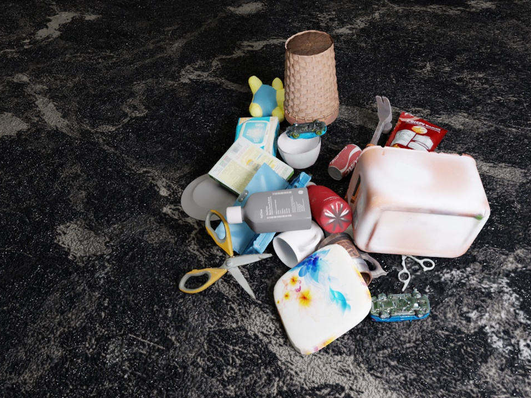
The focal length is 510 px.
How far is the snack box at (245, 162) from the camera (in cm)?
126.0
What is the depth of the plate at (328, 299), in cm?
99.2
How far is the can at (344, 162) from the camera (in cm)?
129.6
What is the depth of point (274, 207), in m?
1.05
